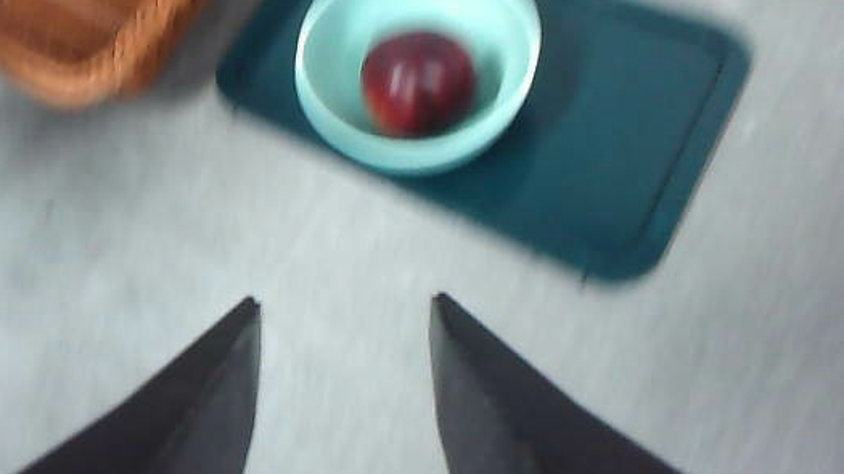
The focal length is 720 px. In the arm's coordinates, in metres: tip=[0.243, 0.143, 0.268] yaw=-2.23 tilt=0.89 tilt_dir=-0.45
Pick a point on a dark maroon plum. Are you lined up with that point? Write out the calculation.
Dark maroon plum: at (417, 74)
Where the gripper would land if lowered straight down: (471, 458)
Offset right in the picture: about -0.008 m
Offset up in the picture: about 0.165 m
Picture right, in the arm's axes = (cos(yaw), sin(yaw)) = (cos(-2.23), sin(-2.23)) = (-0.612, -0.790)
Picture up, in the arm's axes = (-sin(yaw), cos(yaw)) = (0.790, -0.612)
Move = offset right * picture right + offset up * picture up = -0.008 * (-0.612, -0.790) + 0.165 * (0.790, -0.612) = (0.135, -0.095) m
New position = tip + move = (0.243, 0.143) + (0.135, -0.095) = (0.378, 0.048) m
Distance to move = sqrt(0.135^2 + (-0.095)^2) = 0.165 m
Lined up (within 0.02 m)? 0.165 >= 0.02, so no
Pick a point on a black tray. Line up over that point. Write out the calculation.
Black tray: at (592, 175)
Where the gripper would land if lowered straight down: (471, 458)
Offset right in the picture: about 0.072 m
Offset up in the picture: about 0.131 m
Picture right, in the arm's axes = (cos(yaw), sin(yaw)) = (cos(-2.23), sin(-2.23)) = (-0.612, -0.790)
Picture up, in the arm's axes = (-sin(yaw), cos(yaw)) = (0.790, -0.612)
Move = offset right * picture right + offset up * picture up = 0.072 * (-0.612, -0.790) + 0.131 * (0.790, -0.612) = (0.059, -0.137) m
New position = tip + move = (0.243, 0.143) + (0.059, -0.137) = (0.302, 0.006) m
Distance to move = sqrt(0.059^2 + (-0.137)^2) = 0.149 m
Lined up to begin with (within 0.02 m)? 0.149 >= 0.02, so no
